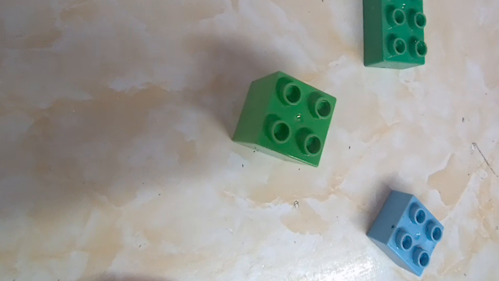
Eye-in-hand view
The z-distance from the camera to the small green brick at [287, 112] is 6.0 inches.
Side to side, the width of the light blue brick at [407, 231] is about 1.4 inches.
